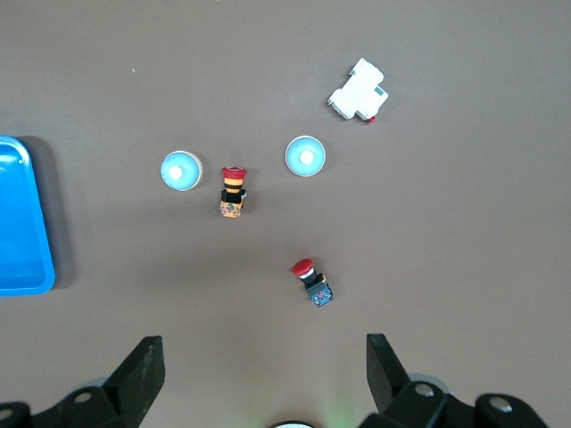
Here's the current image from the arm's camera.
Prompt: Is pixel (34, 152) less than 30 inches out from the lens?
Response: Yes.

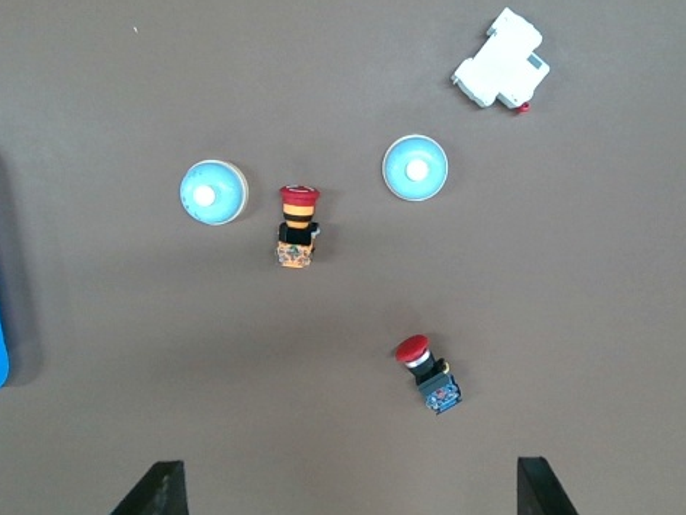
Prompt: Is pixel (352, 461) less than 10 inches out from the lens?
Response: No.

